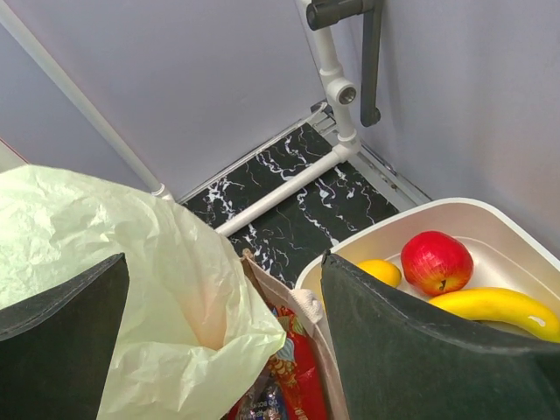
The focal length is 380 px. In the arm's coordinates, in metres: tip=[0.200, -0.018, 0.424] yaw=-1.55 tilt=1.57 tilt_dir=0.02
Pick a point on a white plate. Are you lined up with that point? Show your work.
White plate: at (521, 236)
Spot straight below the gripper: below the picture
Error right in the picture: about 0.202 m
Error up in the picture: about 0.163 m
Picture right, in the arm's axes = (cos(yaw), sin(yaw)) = (cos(-1.55), sin(-1.55)) = (0.021, -1.000)
Picture up, in the arm's axes = (-sin(yaw), cos(yaw)) = (1.000, 0.021)
Move = error right * picture right + error up * picture up = 0.202 * (0.021, -1.000) + 0.163 * (1.000, 0.021) = (0.167, -0.199) m
Target = tip + move = (0.200, -0.018) + (0.167, -0.199) = (0.367, -0.217) m
Length of the move = sqrt(0.167^2 + (-0.199)^2) = 0.260 m
Lined up (within 0.02 m)? 0.260 >= 0.02, so no
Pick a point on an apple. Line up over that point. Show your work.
Apple: at (435, 262)
Spot straight below the gripper: below the picture
Error right in the picture: about 0.110 m
Error up in the picture: about 0.163 m
Picture right, in the arm's axes = (cos(yaw), sin(yaw)) = (cos(-1.55), sin(-1.55)) = (0.021, -1.000)
Picture up, in the arm's axes = (-sin(yaw), cos(yaw)) = (1.000, 0.021)
Move = error right * picture right + error up * picture up = 0.110 * (0.021, -1.000) + 0.163 * (1.000, 0.021) = (0.165, -0.107) m
Target = tip + move = (0.200, -0.018) + (0.165, -0.107) = (0.365, -0.125) m
Length of the move = sqrt(0.165^2 + (-0.107)^2) = 0.197 m
Lined up already (within 0.02 m)? 0.197 >= 0.02, so no
